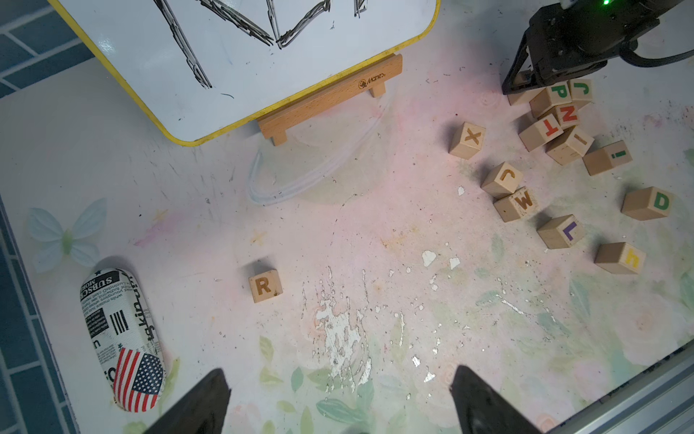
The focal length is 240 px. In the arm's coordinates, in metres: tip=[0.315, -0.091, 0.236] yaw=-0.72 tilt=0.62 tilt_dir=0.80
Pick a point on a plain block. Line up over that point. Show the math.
Plain block: pixel (502, 181)
Going straight down, the gripper lands at: (334, 300)
Offset right in the picture ≈ 0.215 m
Offset up in the picture ≈ 0.139 m
Picture right, in the arm's axes = (cos(yaw), sin(yaw)) = (cos(-0.72), sin(-0.72)) = (0.752, -0.659)
Picture up, in the arm's axes = (-sin(yaw), cos(yaw)) = (0.659, 0.752)
Move = offset right × picture right + offset up × picture up = 0.215 × (0.752, -0.659) + 0.139 × (0.659, 0.752) = (0.253, -0.037) m
New position = tip + move = (0.315, -0.091) + (0.253, -0.037) = (0.568, -0.128) m
Distance to move = √(0.253² + (-0.037)²) = 0.256 m
Lined up before the move (within 0.02 m)? 0.256 ≥ 0.02, so no
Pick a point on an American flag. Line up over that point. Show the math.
American flag: pixel (138, 369)
Going straight down, the gripper lands at: (334, 300)
Offset right in the picture ≈ -0.221 m
Offset up in the picture ≈ -0.065 m
Picture right, in the arm's axes = (cos(yaw), sin(yaw)) = (cos(-0.72), sin(-0.72)) = (0.752, -0.659)
Picture up, in the arm's axes = (-sin(yaw), cos(yaw)) = (0.659, 0.752)
Move = offset right × picture right + offset up × picture up = -0.221 × (0.752, -0.659) + (-0.065) × (0.659, 0.752) = (-0.209, 0.097) m
New position = tip + move = (0.315, -0.091) + (-0.209, 0.097) = (0.106, 0.006) m
Distance to move = √((-0.209)² + 0.097²) = 0.230 m
Lined up before the move (within 0.02 m)? 0.230 ≥ 0.02, so no
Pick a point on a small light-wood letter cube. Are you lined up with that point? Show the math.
Small light-wood letter cube: pixel (266, 286)
Going straight down, the gripper lands at: (334, 300)
Offset right in the picture ≈ -0.080 m
Offset up in the picture ≈ 0.019 m
Picture right, in the arm's axes = (cos(yaw), sin(yaw)) = (cos(-0.72), sin(-0.72)) = (0.752, -0.659)
Picture up, in the arm's axes = (-sin(yaw), cos(yaw)) = (0.659, 0.752)
Move = offset right × picture right + offset up × picture up = -0.080 × (0.752, -0.659) + 0.019 × (0.659, 0.752) = (-0.048, 0.067) m
New position = tip + move = (0.315, -0.091) + (-0.048, 0.067) = (0.267, -0.024) m
Distance to move = √((-0.048)² + 0.067²) = 0.082 m
Lined up (within 0.02 m)? 0.082 ≥ 0.02, so no
